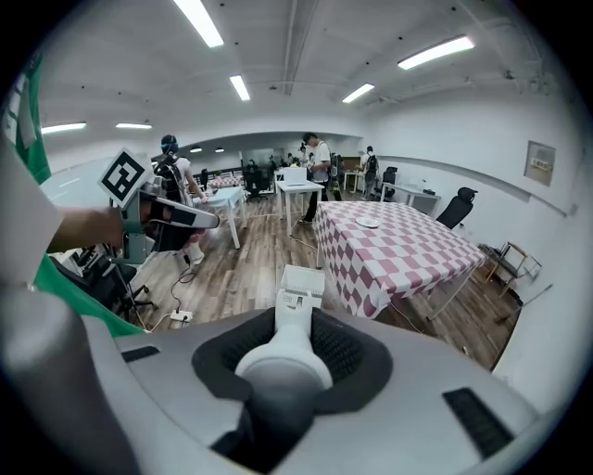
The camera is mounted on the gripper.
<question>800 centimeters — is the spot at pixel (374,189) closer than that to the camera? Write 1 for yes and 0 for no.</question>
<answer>1</answer>
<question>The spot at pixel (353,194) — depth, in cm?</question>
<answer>462.8</answer>
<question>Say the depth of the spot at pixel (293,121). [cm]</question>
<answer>344.2</answer>
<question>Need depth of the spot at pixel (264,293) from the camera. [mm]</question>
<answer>1283</answer>
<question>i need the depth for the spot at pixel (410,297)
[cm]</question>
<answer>112.9</answer>
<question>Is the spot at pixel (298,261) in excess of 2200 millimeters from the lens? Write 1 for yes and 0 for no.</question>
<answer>0</answer>
